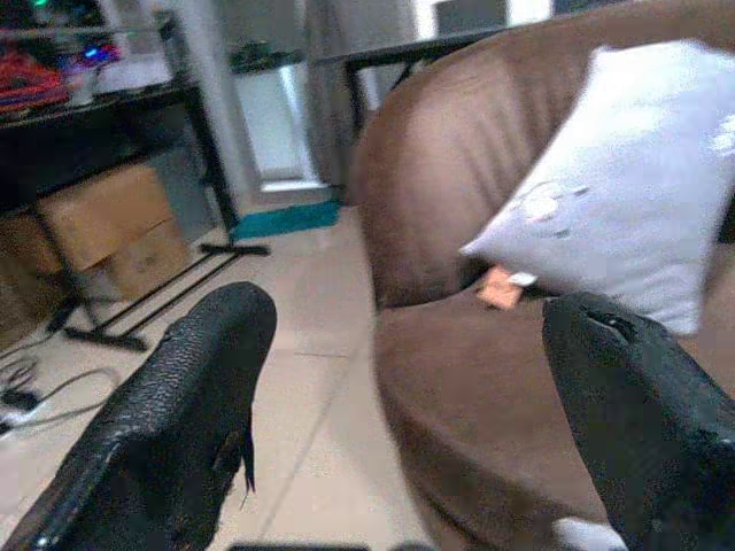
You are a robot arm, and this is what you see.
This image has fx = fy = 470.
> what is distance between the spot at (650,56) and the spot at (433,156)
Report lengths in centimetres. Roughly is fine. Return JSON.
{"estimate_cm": 34}
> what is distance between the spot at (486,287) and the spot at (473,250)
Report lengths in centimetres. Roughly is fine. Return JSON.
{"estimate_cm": 6}
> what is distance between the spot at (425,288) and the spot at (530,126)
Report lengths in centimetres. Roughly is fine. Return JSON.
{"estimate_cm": 34}
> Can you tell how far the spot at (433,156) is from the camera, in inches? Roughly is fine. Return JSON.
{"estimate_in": 27}
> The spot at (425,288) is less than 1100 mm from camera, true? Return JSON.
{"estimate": true}
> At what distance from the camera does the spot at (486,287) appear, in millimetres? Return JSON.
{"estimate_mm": 641}
